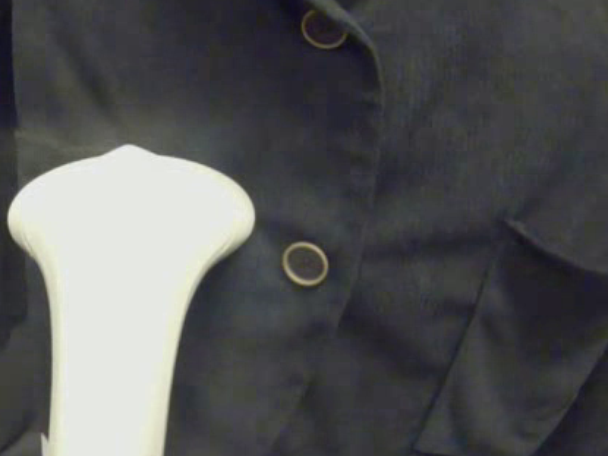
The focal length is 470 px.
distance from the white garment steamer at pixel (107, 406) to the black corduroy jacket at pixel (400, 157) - 16.8cm
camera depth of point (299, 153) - 21.3cm
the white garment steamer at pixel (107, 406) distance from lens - 10.7cm
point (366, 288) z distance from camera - 22.5cm
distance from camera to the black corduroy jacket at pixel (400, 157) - 21.1cm
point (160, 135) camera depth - 21.8cm
